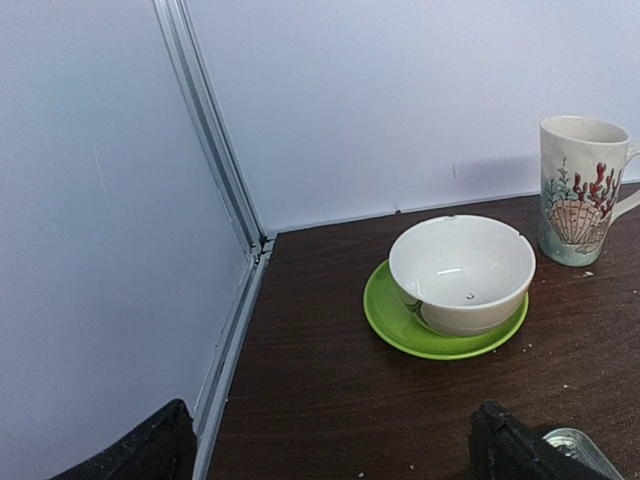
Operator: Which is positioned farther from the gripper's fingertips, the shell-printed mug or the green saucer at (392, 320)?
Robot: The shell-printed mug.
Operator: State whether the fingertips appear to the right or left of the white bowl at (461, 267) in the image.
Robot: Left.
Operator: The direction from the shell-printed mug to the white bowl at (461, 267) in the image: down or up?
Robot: Down.
